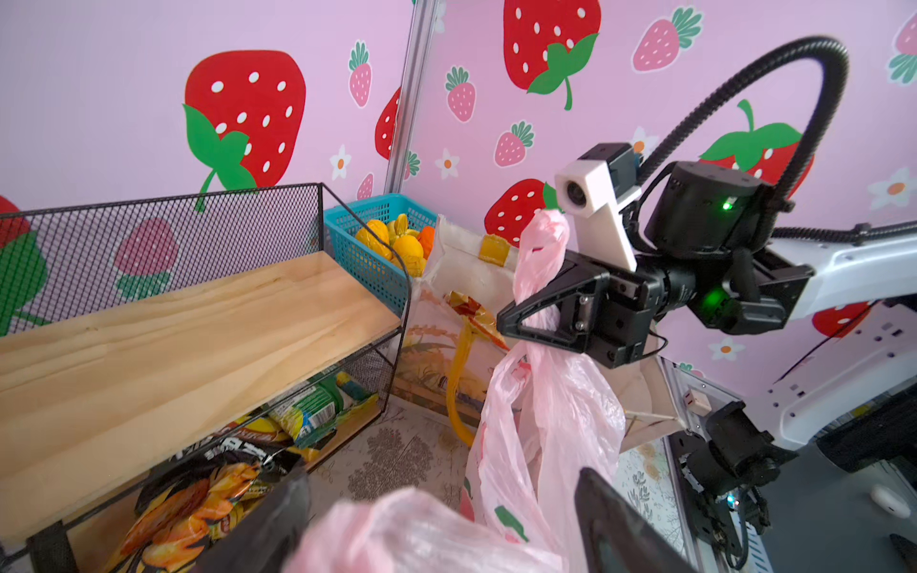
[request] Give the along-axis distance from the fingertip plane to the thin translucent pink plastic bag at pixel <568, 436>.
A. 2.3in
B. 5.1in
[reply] B.
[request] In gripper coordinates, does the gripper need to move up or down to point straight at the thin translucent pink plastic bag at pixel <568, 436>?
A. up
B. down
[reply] B.
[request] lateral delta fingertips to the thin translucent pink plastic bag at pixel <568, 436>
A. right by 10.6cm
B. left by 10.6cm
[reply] A.
